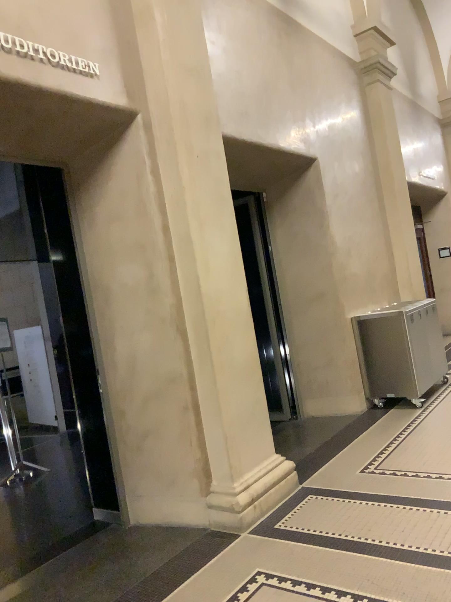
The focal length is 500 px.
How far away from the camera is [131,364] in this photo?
11.2 feet

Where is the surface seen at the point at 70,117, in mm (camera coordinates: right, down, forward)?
(-927, -1064, 3018)

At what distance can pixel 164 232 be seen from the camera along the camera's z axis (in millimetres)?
3277

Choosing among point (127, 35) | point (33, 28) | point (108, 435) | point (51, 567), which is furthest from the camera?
point (108, 435)

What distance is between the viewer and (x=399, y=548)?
2574mm

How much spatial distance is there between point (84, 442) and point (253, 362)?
4.56ft

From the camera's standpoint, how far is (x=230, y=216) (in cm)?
360

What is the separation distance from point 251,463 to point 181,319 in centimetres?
112

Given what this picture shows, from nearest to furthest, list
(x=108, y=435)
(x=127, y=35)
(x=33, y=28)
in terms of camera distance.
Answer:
(x=33, y=28) < (x=127, y=35) < (x=108, y=435)

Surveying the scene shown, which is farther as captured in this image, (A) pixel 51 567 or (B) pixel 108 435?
(B) pixel 108 435

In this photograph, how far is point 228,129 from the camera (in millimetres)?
4059

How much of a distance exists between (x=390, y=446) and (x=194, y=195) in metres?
2.51

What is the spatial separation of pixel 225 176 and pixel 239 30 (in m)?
1.71

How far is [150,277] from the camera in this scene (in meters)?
3.31

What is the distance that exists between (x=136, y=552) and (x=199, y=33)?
11.4ft

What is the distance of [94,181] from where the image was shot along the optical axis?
3.41m

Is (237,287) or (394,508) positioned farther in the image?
(237,287)

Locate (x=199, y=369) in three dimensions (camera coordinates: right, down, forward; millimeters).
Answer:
(-160, 484, 3246)

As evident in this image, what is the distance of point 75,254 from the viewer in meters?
3.55

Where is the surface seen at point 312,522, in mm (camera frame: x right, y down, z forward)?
(525, 1356, 2988)

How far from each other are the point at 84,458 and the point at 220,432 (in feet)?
3.75

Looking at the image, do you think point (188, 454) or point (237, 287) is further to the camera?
point (237, 287)

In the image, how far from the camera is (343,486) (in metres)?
3.41
